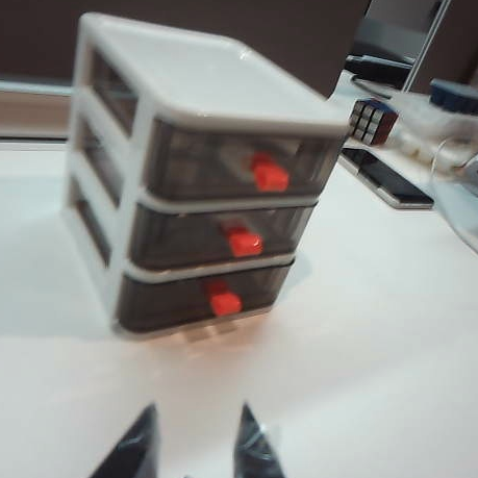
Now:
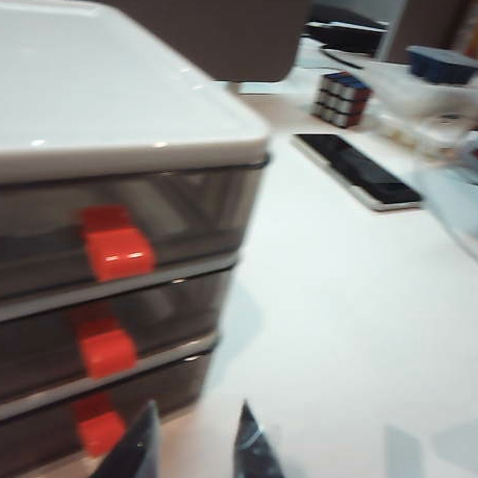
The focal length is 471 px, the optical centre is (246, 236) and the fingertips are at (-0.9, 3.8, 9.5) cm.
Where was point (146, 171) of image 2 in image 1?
[281, 135]
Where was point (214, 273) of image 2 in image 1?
[303, 208]
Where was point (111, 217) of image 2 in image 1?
[266, 158]
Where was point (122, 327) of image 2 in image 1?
[252, 232]
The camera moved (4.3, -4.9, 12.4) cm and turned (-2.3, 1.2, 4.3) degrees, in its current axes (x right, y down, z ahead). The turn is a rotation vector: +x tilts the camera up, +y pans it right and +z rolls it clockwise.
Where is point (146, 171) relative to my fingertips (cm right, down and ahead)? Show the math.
Same point in image 1: (281, 135)
Lens distortion: small
Corrected for the turn = (281, 135) rotated by (2.3, -1.2, -4.3) degrees = (263, 113)
Disparity in x = 263 - 146 = 117 px
Pixels from centre = 263 - 246 = 17 px
Depth = (focal length * move right - pixels from centre * move ahead) / disparity = (471 * 4.3 - 17 * 12.4) / 117 = (2025.3 - 210.8) / 117 = 1814.5 / 117 = 15.5 cm
Right of the camera = (x - centre x) * depth / focal length = (146 - 246) * 15.5 / 471 = -3.3 cm
Down from the camera = (y - centre y) * depth / focal length = (171 - 236) * 15.5 / 471 = -2.1 cm
Offset = (right, down, depth) - fingertips = (-3.3, -2.1, 15.5) - (-0.9, 3.8, 9.5) = (-2.4, -5.9, 6.0) cm
Would closing now pinch that exact spot? no
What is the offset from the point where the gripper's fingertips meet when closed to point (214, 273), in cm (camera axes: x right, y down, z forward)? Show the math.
Same point in image 1: (303, 208)
Lens distortion: small
Corrected for the turn = (303, 208) rotated by (2.3, -1.2, -4.3) degrees = (290, 185)
Disparity in y = 185 - 273 = -88 px
Pixels from centre = 185 - 236 = -51 px
Depth = (focal length * move down - pixels from centre * move ahead) / disparity = (471 * (-4.9) - (-51) * 12.4) / (-88) = (-2307.9 - (-632.4)) / (-88) = -1675.5 / (-88) = 19.0 cm
Right of the camera = (x - centre x) * depth / focal length = (214 - 246) * 19.0 / 471 = -1.3 cm
Down from the camera = (y - centre y) * depth / focal length = (273 - 236) * 19.0 / 471 = 1.5 cm
Offset = (right, down, depth) - fingertips = (-1.3, 1.5, 19.0) - (-0.9, 3.8, 9.5) = (-0.4, -2.3, 9.5) cm
Would closing now pinch that exact spot? no
